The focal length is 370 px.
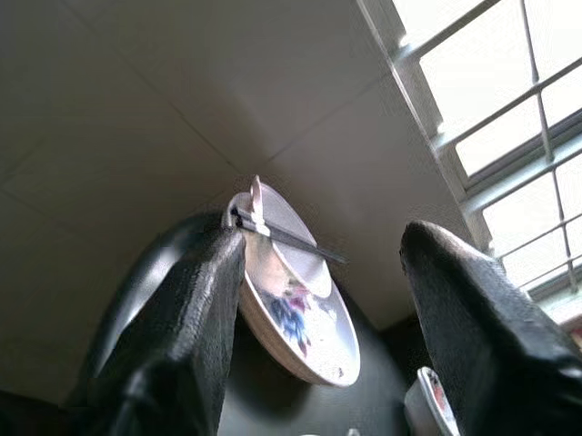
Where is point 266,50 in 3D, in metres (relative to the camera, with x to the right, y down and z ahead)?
(-0.027, -0.179, 0.405)

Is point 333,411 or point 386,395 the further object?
point 386,395

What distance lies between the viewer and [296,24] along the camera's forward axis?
394mm

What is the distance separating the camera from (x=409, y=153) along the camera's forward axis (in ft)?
1.759

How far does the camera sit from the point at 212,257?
7.9cm

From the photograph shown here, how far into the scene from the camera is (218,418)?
74 mm

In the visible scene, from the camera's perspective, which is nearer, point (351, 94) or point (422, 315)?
point (422, 315)

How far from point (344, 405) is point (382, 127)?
1.141 feet

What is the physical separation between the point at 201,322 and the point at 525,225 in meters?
0.998

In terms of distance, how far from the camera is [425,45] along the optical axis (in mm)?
525

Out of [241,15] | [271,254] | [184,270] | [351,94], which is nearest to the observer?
[184,270]

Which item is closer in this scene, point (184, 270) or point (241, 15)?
point (184, 270)

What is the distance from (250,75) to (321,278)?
24.4 cm

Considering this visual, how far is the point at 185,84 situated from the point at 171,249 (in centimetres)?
21.5

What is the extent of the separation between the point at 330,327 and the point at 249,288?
190 mm

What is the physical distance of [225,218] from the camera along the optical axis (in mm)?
301

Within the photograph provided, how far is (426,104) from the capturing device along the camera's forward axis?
59.3cm

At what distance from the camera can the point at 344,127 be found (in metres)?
0.486

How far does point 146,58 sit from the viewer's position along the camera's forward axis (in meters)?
0.385

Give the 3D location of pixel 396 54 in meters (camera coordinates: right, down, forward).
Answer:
(0.151, -0.227, 0.525)

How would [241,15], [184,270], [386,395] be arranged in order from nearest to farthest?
[184,270], [241,15], [386,395]

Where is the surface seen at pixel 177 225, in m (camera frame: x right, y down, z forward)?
(-0.100, 0.012, 0.325)

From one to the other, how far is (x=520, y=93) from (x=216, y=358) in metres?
0.746
